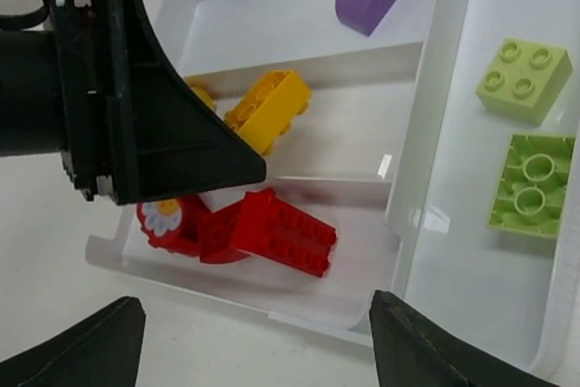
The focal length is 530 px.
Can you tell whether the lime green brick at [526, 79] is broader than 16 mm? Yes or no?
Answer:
yes
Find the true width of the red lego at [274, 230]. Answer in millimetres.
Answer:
29 mm
